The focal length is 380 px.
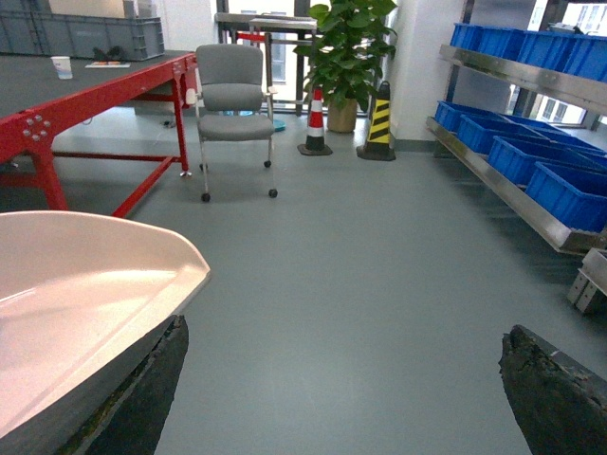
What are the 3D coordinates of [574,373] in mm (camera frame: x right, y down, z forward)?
(54, 28, 77)

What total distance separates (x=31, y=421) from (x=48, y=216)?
10.40 inches

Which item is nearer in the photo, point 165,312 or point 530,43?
point 165,312

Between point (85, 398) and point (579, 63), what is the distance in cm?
211.6

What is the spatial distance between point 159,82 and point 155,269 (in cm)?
228.3

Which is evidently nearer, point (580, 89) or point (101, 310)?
point (101, 310)

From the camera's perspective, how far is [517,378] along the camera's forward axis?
93 mm

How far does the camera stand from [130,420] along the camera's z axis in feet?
0.244

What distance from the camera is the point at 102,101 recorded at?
5.286ft

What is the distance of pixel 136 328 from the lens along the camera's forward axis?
23.1cm

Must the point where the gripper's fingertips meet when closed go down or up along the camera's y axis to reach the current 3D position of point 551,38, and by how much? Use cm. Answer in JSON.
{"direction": "up", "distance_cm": 97.6}

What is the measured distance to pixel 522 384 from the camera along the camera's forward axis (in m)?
0.091

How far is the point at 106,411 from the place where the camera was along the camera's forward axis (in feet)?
0.220

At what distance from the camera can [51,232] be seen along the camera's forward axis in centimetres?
27.8

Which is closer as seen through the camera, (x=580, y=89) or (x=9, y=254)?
(x=9, y=254)

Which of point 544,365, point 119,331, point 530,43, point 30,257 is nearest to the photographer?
point 544,365

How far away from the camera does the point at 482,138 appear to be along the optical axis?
2.463 m

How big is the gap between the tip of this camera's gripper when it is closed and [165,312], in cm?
17.6

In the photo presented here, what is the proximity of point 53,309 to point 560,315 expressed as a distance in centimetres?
198.7

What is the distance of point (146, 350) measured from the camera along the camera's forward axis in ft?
0.267

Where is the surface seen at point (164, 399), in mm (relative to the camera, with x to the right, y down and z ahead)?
(-34, 38, 87)

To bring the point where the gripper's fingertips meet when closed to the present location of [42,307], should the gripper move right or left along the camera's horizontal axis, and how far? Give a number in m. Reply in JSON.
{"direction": "left", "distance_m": 0.196}

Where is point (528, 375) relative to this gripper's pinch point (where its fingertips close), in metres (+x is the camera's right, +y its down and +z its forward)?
(0.042, 0.010, -0.013)

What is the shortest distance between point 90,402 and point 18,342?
22.9 cm

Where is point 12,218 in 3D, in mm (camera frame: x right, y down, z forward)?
(-211, -12, 266)

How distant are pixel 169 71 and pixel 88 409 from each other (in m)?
2.657

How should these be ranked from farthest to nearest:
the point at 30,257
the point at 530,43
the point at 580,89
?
the point at 530,43 > the point at 580,89 > the point at 30,257
